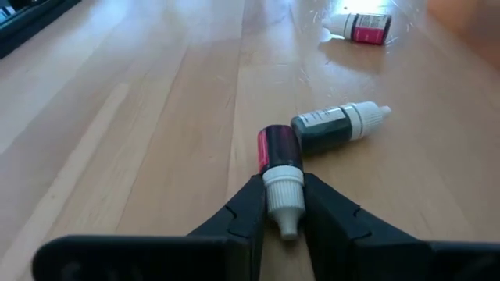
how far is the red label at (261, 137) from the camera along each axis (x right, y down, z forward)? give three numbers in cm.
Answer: 0.4, -0.2, 10.6
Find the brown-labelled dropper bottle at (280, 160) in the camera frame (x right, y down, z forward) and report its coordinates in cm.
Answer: 1.0, 0.6, 9.4
